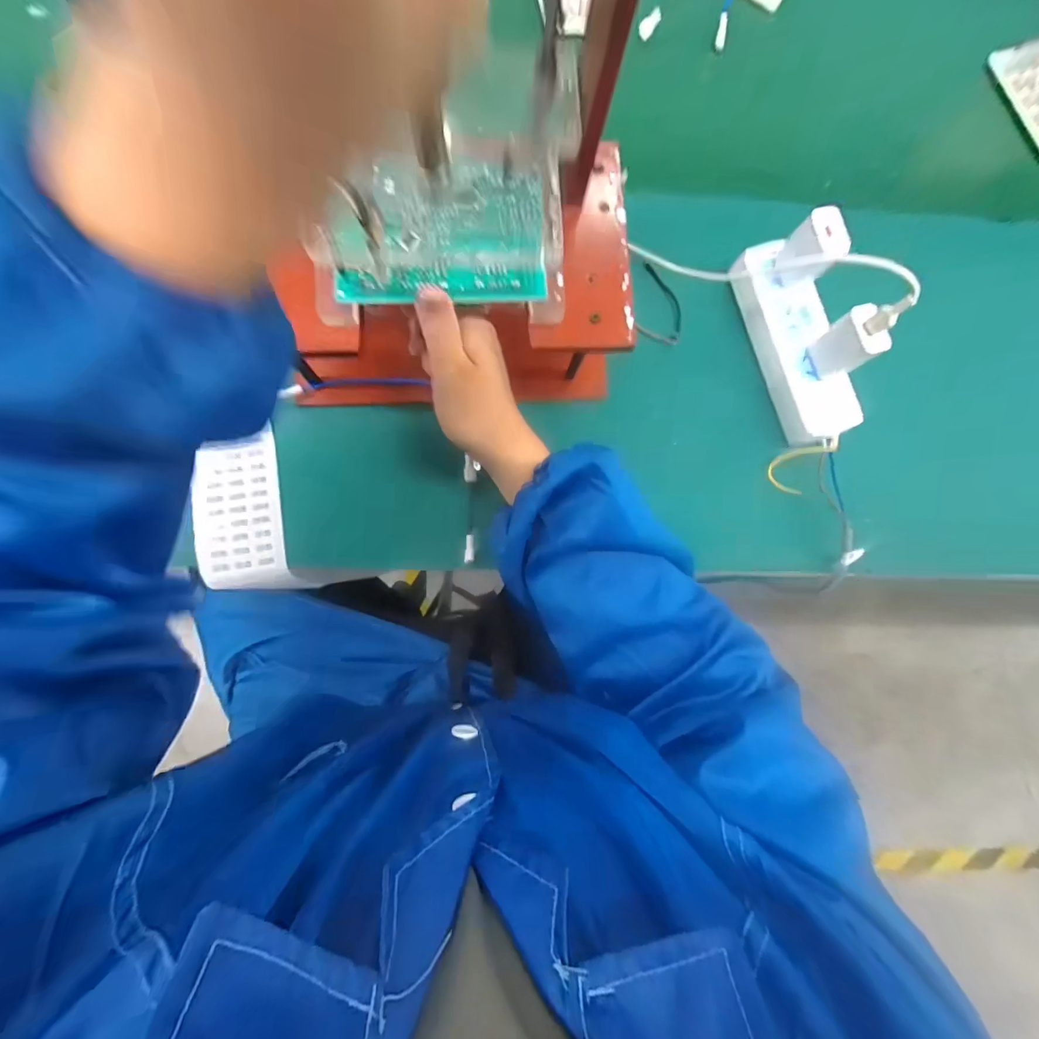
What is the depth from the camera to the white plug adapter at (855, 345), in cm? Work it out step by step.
Edges: (808, 360), (887, 315)
True span across the view ≈ 7.1 cm
Span in the image = sqrt((887 - 808)^2 + (360 - 315)^2) = 91 px
Focal length ≈ 470 px
Distance = focal length * true span / span in the image = 470 * 7.1 / 91 = 36.7 cm
